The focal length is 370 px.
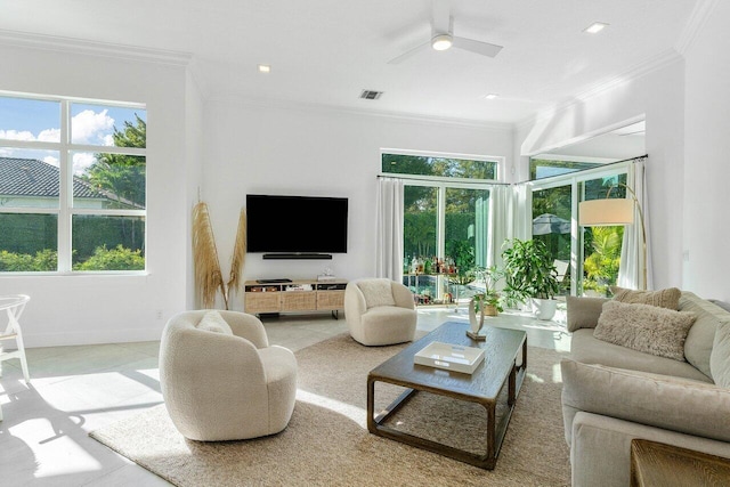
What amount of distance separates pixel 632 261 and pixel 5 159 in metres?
7.19

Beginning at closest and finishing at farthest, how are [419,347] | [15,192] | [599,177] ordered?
[419,347] → [15,192] → [599,177]

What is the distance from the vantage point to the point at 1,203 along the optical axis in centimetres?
401

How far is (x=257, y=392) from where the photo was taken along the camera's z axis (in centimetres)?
219

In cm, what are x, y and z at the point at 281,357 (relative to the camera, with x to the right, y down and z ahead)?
(-59, 80, 261)

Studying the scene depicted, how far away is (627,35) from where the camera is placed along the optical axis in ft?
12.2

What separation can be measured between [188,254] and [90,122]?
185 centimetres

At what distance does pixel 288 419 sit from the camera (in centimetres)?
236

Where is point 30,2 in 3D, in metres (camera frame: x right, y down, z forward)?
(-2.98, -2.15, 3.30)

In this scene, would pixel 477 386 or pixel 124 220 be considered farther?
pixel 124 220

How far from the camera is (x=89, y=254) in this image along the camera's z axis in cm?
425

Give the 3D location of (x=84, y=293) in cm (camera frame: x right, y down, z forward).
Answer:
(-313, 56, 414)

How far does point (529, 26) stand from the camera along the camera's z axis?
11.9 ft

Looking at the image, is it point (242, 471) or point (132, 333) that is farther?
point (132, 333)

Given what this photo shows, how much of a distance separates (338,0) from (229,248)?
3.65m

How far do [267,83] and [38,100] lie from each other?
255 centimetres

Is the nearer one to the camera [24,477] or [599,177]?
[24,477]

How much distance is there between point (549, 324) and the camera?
17.9 ft

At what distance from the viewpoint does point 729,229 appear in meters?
2.82

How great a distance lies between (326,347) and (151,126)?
10.7 feet

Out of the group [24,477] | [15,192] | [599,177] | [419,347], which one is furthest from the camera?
[599,177]

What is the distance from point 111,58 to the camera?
13.7 feet

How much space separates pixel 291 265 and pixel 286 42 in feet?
10.2
